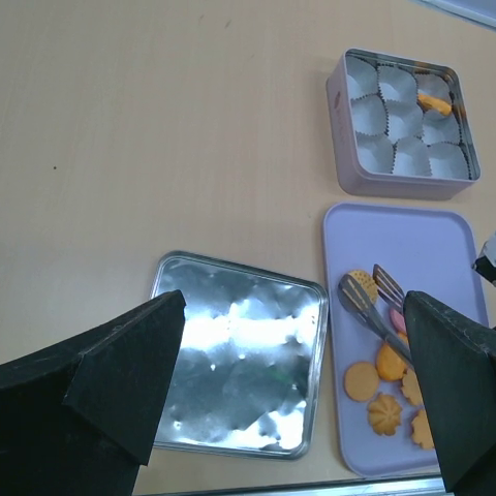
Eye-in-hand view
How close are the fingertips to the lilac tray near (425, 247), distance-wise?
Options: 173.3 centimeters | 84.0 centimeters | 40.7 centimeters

40.7 centimeters

